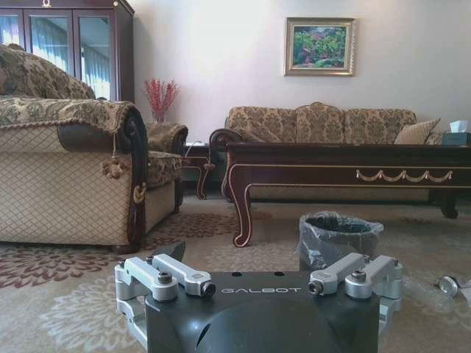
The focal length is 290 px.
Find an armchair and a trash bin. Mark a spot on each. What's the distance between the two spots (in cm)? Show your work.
Armchair: pixel (84, 178), depth ≈ 121.6 cm
Trash bin: pixel (331, 235), depth ≈ 75.3 cm
Difference in the image plane ≈ 90.2 cm
Depth difference = 121.6 - 75.3 = 46.3 cm
Distance = √(difference in the image plane² + depth difference²) = √(90.2² + 46.3²) = 101.4 cm
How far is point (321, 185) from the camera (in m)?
1.38
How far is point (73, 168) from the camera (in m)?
1.20
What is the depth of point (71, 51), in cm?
302.5
